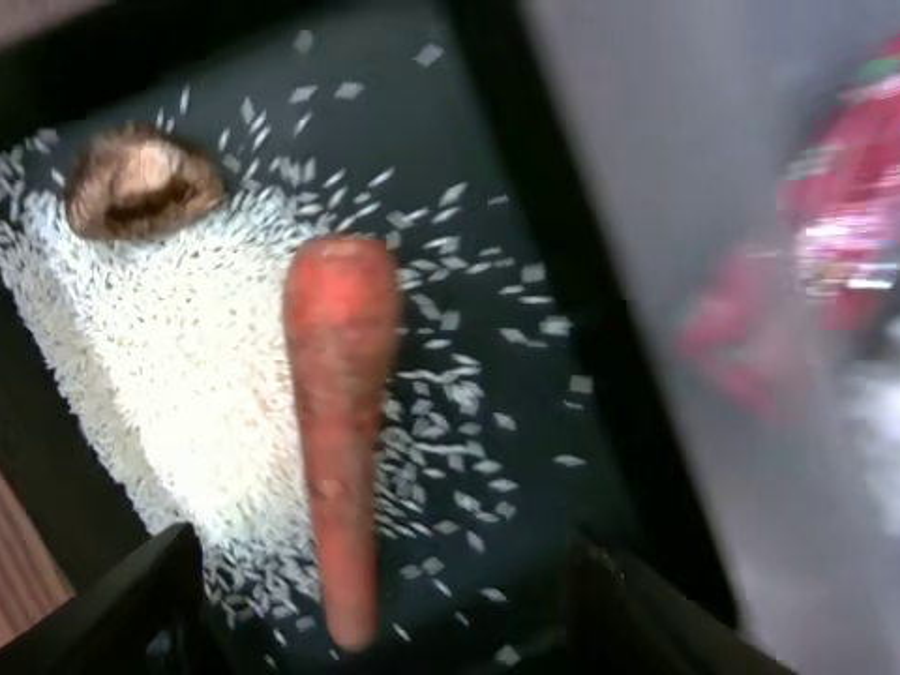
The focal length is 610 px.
1. Can the hand, opened 2 cm, get around the brown food scrap at (147,186)? (yes/no)
No
2. How far back from the lens is the brown food scrap at (147,186)? Round it. Reply in plain English.
17 cm from the camera.
